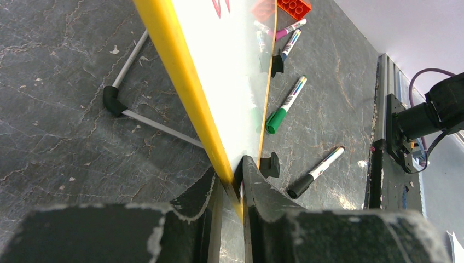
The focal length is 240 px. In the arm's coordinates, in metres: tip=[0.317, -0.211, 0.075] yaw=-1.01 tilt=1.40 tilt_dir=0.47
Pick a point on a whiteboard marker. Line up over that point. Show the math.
Whiteboard marker: at (299, 188)
Spot straight below the gripper: (232, 161)
Offset right in the picture ≈ 0.119 m
Offset up in the picture ≈ 0.014 m, ignoring height (the point only appears below the landing spot because of the viewpoint)
Picture right, in the arm's axes = (cos(yaw), sin(yaw)) = (cos(-1.01), sin(-1.01)) = (0.532, -0.847)
Picture up, in the arm's axes = (-sin(yaw), cos(yaw)) = (0.847, 0.532)
Move = offset right × picture right + offset up × picture up = 0.119 × (0.532, -0.847) + 0.014 × (0.847, 0.532) = (0.075, -0.093) m
New position = tip + move = (0.317, -0.211) + (0.075, -0.093) = (0.392, -0.304) m
Length of the move = √(0.075² + (-0.093)²) = 0.119 m
Lined up to begin with (within 0.02 m)? 0.119 ≥ 0.02, so no
